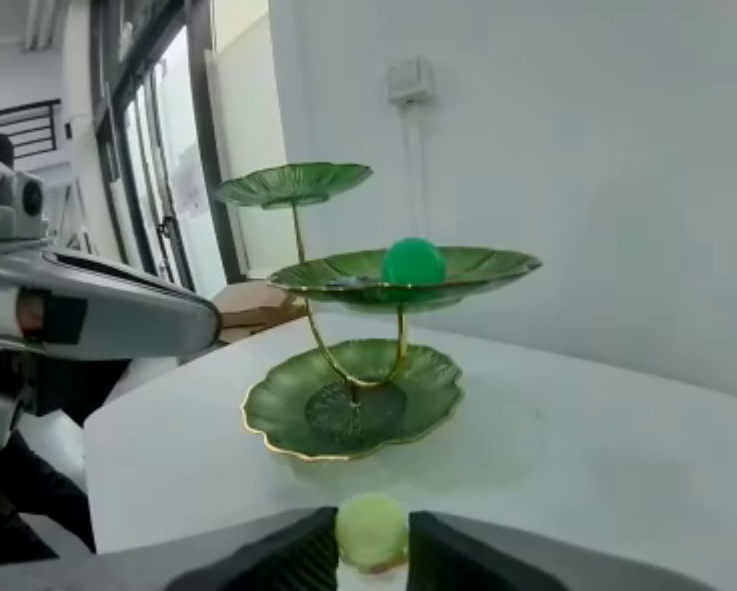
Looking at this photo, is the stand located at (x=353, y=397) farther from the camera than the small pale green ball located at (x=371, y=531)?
yes

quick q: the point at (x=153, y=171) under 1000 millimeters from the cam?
no

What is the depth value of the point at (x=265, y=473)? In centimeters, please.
about 25.7 centimeters

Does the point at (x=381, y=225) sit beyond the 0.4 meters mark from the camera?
yes

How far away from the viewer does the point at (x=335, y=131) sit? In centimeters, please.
about 71.4 centimeters

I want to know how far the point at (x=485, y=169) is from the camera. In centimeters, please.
about 55.2 centimeters

